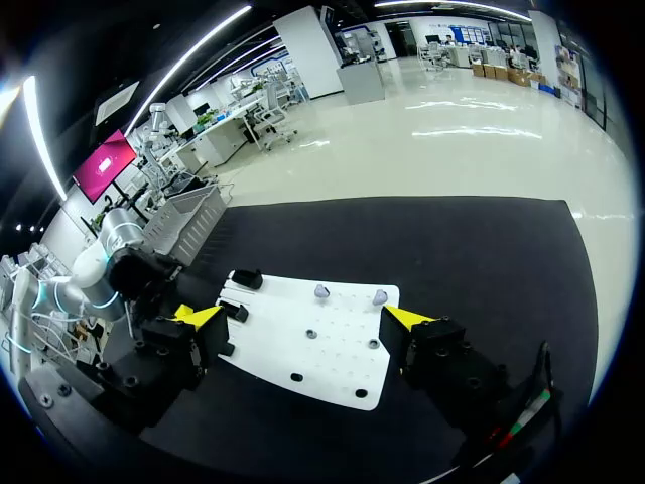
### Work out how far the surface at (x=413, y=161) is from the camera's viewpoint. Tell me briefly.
I'd say 1.624 metres.

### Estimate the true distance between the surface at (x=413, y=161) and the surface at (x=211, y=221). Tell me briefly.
Just about 1.705 metres.

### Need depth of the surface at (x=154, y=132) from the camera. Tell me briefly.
Estimated at 1.863 metres.

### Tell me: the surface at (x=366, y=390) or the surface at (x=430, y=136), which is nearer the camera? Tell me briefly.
The surface at (x=366, y=390) is the nearer one.

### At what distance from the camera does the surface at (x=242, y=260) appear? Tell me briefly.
The surface at (x=242, y=260) sits about 0.407 metres away.

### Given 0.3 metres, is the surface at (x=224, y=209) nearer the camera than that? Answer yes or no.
No.

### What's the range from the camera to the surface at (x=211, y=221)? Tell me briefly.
Roughly 0.533 metres from the viewpoint.

